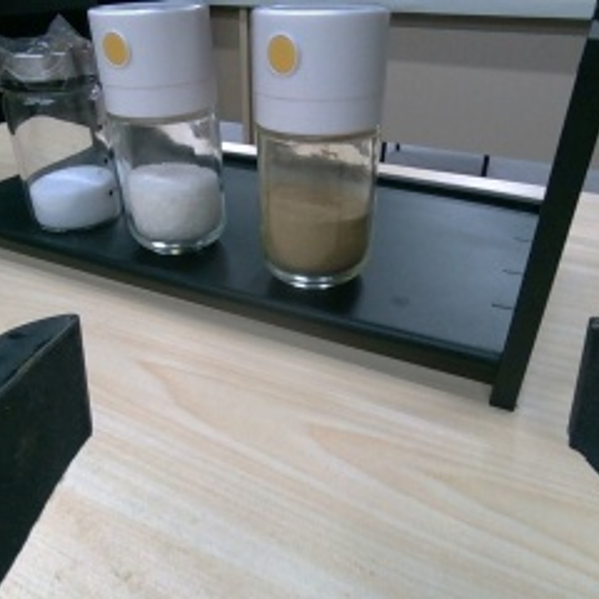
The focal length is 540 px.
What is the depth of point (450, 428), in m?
0.216
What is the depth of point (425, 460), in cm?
20.2
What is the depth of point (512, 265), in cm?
30.5
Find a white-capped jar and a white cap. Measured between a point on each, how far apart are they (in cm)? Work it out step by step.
White-capped jar: at (153, 41), depth ~ 25.3 cm
White cap: at (318, 51), depth ~ 21.8 cm
Offset across the image ~ 7.8 cm
Depth offset = 25.3 - 21.8 = 3.5 cm
Distance = sqrt(offset across the image**2 + depth offset**2) = sqrt(7.8**2 + 3.5**2) = 8.5 cm
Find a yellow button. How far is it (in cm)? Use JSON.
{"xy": [280, 43], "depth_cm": 22.1}
